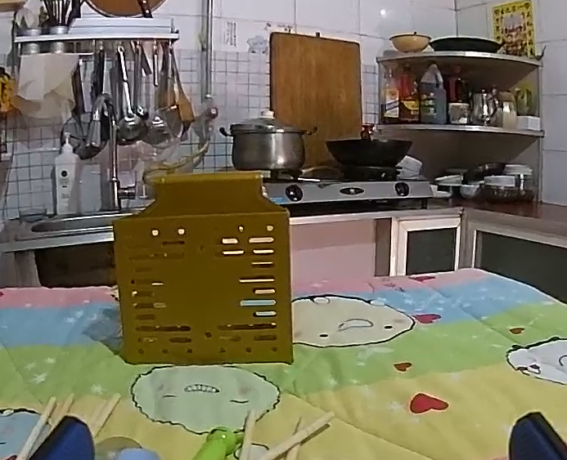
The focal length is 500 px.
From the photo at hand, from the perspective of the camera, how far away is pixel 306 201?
1532mm

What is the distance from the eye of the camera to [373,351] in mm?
422

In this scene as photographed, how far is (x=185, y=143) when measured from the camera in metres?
1.83

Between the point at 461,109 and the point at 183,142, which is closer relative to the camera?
the point at 183,142

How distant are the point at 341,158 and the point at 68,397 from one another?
1551mm

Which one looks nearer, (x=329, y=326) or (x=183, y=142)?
(x=329, y=326)

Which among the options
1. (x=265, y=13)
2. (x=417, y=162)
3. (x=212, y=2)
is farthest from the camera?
(x=417, y=162)

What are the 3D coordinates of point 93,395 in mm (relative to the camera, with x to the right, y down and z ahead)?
(-146, 124, 350)

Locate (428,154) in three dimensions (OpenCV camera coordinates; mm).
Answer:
(682, -363, 2308)

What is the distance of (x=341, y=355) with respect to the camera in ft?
1.39

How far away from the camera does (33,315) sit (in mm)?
525

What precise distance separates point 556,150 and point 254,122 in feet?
4.31

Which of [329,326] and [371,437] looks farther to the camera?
[329,326]

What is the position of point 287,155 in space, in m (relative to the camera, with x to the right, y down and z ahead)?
(0.013, -0.239, 1.609)

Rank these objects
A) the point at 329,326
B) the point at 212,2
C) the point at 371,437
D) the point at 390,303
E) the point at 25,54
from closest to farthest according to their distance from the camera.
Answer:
the point at 371,437
the point at 329,326
the point at 390,303
the point at 25,54
the point at 212,2

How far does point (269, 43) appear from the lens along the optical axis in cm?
196.3

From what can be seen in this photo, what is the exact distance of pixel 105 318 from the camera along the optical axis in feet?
1.72

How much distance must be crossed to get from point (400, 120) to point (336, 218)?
0.89 meters

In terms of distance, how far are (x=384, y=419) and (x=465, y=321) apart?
206mm

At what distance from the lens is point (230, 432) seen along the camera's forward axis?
30.4cm

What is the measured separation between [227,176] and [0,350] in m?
0.29

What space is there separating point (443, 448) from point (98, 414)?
0.767 feet

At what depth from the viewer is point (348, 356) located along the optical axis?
1.371ft
